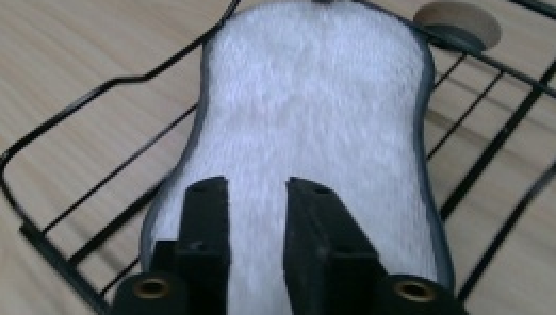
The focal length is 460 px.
farther item, the point at x=165, y=18 vs the point at x=182, y=147: The point at x=165, y=18
depth diff the point at x=478, y=41 - the point at x=92, y=194: 0.088 m
the point at x=378, y=5 camera distance: 0.301 m
Euclidean distance the point at x=182, y=147 to the point at x=165, y=18: 0.105 m
